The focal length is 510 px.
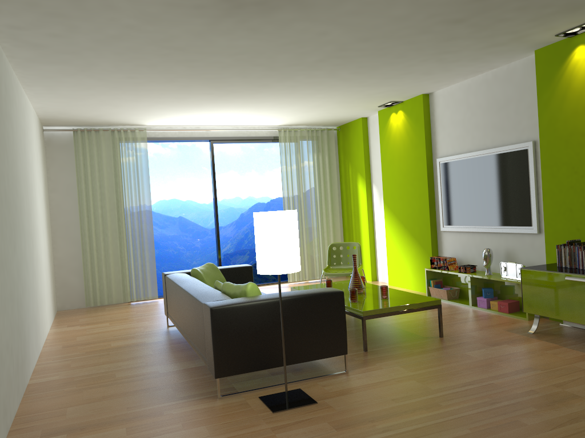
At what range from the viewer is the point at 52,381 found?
402cm

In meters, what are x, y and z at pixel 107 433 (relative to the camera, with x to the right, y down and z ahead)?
(-1.09, 1.26, 2.98)

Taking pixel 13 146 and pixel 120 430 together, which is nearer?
pixel 120 430

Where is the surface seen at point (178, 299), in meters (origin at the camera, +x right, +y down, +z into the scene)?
(-1.06, 0.75, 4.72)

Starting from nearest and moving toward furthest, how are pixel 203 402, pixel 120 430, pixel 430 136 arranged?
pixel 120 430 < pixel 203 402 < pixel 430 136

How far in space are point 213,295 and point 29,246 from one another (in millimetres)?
2090

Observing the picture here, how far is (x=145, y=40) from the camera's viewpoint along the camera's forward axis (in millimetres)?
3940

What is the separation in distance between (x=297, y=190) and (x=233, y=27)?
4.81 m

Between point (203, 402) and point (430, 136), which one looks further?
point (430, 136)

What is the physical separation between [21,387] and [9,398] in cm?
56

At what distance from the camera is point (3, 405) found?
2.99m

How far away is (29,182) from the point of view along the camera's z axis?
202 inches

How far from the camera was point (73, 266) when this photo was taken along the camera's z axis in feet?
24.1

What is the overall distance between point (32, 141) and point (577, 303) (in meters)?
5.65

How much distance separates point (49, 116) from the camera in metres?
6.48

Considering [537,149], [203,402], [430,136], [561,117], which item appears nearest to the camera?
[203,402]

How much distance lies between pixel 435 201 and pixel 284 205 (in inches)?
106

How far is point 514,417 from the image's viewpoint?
2.84 metres

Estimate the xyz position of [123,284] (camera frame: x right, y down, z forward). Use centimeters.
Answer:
(-250, 98, 750)

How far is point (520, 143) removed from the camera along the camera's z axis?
5.24m

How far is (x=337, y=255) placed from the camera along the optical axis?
6.80m

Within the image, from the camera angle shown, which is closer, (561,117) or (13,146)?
(13,146)

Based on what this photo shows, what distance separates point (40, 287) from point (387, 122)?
5.01 meters
